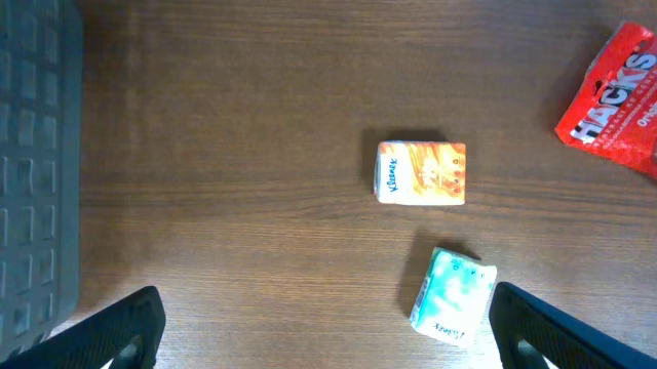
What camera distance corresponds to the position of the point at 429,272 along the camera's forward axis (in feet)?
0.984

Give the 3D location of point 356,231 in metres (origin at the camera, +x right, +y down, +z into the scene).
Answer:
(0.026, 0.044, 0.316)

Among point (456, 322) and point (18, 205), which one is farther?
point (456, 322)

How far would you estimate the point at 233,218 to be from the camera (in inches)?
12.50

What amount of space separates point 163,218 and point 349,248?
180mm

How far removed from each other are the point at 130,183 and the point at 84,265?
0.299 feet

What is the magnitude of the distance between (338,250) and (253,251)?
0.081 m

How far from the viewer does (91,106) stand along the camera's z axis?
0.321 meters

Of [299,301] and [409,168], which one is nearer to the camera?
[409,168]

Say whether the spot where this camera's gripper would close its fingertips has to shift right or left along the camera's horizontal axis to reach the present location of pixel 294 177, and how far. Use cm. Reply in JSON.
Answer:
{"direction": "left", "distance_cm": 3.2}

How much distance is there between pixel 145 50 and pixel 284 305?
281mm

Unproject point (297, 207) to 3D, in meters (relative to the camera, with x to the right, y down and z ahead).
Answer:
(-0.030, 0.021, 0.317)

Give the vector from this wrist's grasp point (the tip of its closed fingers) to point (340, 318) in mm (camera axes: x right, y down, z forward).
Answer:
(12, 92, 219)

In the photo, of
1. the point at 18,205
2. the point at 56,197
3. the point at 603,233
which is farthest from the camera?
the point at 603,233

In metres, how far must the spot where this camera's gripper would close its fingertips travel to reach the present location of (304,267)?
0.226

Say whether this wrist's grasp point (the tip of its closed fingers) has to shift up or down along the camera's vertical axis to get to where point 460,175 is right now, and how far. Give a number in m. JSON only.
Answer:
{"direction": "up", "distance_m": 0.042}

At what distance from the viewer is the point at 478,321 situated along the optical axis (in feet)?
0.935

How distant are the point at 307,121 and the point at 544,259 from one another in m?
0.260

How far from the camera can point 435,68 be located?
31.6 cm

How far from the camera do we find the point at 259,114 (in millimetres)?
319

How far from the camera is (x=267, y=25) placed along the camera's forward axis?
1.049ft

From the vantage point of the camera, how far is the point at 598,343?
0.061 metres

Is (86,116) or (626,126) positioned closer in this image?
(626,126)

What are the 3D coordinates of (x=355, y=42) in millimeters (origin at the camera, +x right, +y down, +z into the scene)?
(26, -137, 318)

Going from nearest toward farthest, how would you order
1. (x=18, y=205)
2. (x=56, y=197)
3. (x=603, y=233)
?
(x=18, y=205)
(x=56, y=197)
(x=603, y=233)

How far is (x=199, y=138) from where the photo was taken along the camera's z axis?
319 mm

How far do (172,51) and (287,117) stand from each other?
0.129 metres
